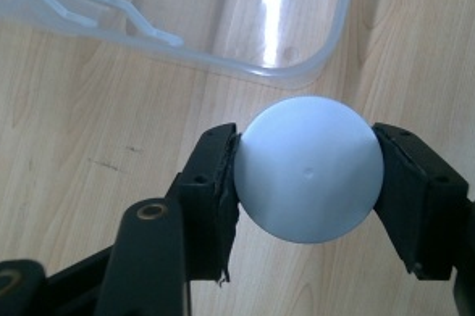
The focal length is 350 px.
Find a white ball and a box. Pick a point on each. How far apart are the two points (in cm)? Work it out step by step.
White ball: at (309, 165), depth ~ 8.2 cm
Box: at (231, 5), depth ~ 28.9 cm
Gap across the image ~ 12.0 cm
Depth gap = 28.9 - 8.2 = 20.7 cm
Total distance = sqrt(gap across the image**2 + depth gap**2) = sqrt(12.0**2 + 20.7**2) = 23.9 cm
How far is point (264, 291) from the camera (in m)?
0.28
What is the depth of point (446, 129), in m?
0.27
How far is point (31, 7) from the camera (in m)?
0.31
